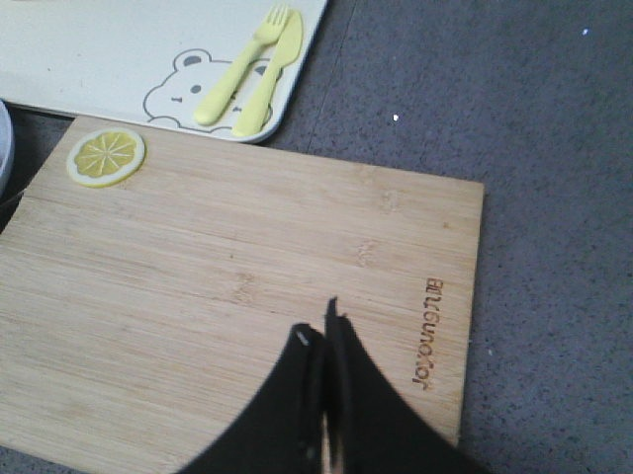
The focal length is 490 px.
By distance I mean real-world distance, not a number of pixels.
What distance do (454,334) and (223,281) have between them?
148mm

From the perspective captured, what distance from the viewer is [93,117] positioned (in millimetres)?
406

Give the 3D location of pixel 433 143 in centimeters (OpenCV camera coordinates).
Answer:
(9.7, -6.6, 39.4)

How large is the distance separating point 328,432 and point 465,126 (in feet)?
1.144

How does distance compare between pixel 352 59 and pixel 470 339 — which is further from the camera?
pixel 352 59

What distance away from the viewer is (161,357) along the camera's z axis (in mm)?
292

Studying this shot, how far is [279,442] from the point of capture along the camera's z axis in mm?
68

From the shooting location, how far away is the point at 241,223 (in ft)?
1.117

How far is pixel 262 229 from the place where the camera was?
0.337 metres

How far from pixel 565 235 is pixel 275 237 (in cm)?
20.2

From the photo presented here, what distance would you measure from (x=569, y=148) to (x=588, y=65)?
104mm

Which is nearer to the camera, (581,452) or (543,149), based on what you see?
(581,452)

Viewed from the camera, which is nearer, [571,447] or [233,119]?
[571,447]

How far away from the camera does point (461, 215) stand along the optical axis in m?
0.334

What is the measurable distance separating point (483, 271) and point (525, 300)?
1.25 inches

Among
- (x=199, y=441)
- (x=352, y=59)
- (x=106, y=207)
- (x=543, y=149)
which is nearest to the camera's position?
(x=199, y=441)

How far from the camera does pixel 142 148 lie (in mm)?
378

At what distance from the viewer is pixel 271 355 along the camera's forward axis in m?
0.289

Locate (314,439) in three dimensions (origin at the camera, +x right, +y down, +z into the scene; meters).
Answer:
(0.000, 0.031, 0.070)

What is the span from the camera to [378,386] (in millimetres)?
83

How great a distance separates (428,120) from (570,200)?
4.92 inches

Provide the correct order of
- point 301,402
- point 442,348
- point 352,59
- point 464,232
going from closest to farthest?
point 301,402
point 442,348
point 464,232
point 352,59

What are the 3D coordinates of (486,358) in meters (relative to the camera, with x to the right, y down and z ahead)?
(0.105, 0.081, 0.298)
